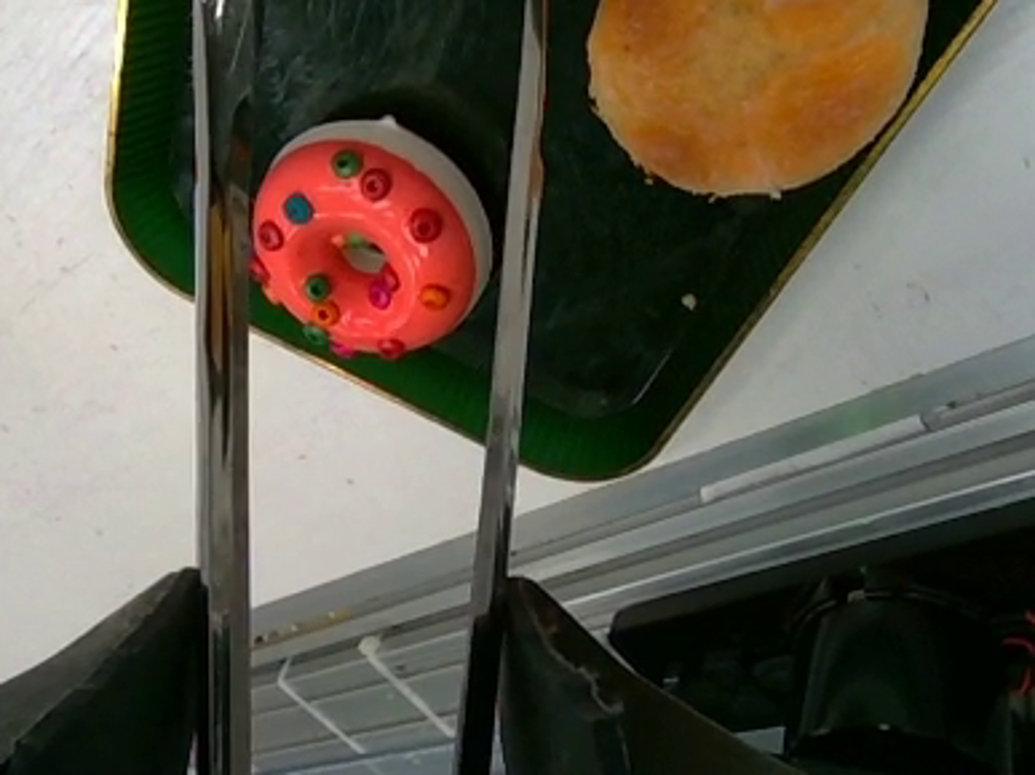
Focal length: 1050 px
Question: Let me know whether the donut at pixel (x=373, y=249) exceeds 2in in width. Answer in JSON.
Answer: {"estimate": true}

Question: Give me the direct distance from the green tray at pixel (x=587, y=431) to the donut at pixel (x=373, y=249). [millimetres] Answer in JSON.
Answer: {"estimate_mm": 89}

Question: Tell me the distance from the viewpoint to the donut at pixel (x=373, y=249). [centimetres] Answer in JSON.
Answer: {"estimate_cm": 29.5}

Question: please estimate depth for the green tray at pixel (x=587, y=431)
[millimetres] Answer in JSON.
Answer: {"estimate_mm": 327}

